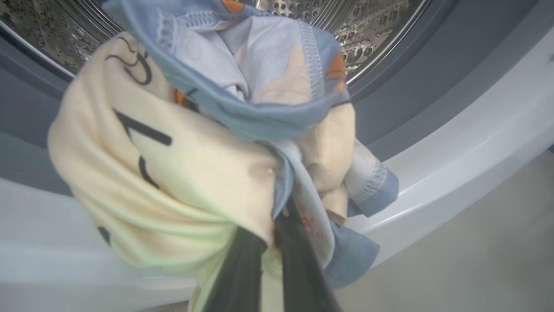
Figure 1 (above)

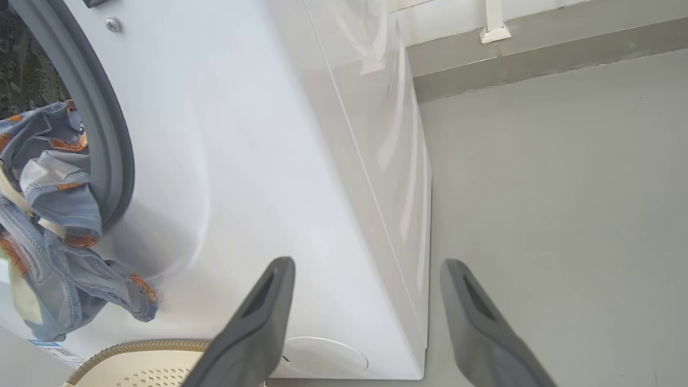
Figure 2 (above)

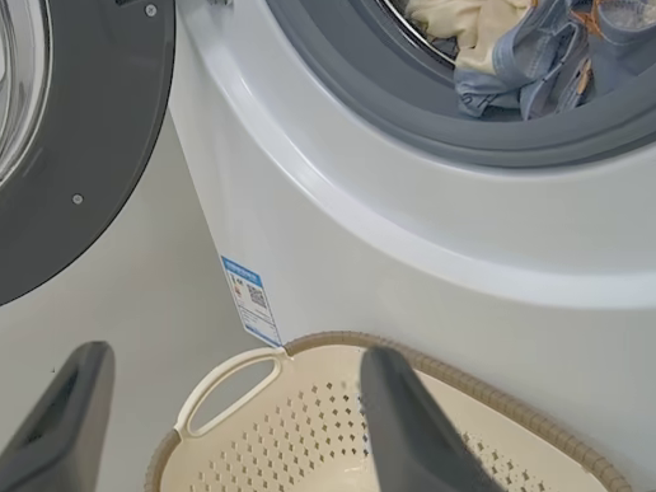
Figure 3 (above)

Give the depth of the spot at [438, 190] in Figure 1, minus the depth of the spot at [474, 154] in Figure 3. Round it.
-20 centimetres
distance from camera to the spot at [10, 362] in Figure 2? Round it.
70 centimetres
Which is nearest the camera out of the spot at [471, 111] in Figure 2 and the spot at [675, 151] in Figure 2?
the spot at [675, 151] in Figure 2
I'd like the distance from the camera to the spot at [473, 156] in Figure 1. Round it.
16 centimetres
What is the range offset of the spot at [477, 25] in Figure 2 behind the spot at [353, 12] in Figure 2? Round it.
63 centimetres
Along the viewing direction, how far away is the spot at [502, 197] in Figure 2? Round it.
58 centimetres
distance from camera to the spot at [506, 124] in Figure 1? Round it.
14 centimetres
